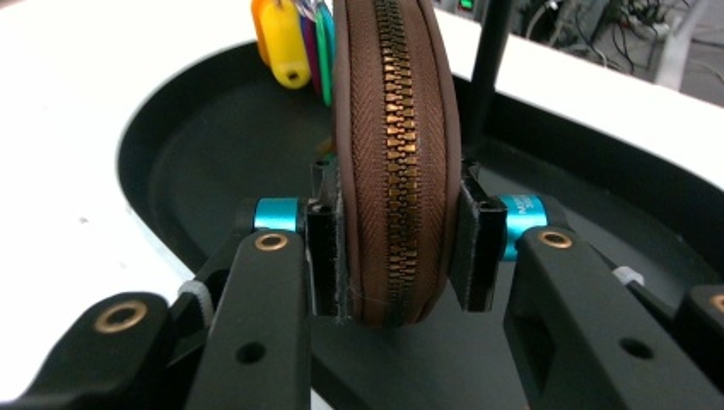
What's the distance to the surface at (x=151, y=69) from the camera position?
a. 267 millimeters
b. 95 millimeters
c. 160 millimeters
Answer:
a
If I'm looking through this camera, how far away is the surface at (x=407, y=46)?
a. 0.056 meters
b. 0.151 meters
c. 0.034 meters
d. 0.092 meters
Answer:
d
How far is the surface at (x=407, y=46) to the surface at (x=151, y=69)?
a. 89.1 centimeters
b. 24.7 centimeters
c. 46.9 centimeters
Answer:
b
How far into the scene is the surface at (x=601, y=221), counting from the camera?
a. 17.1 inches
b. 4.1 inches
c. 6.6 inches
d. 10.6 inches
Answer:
c
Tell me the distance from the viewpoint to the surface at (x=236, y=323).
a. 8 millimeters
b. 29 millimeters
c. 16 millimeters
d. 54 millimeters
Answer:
d
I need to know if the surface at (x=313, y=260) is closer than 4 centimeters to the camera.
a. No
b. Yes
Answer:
a
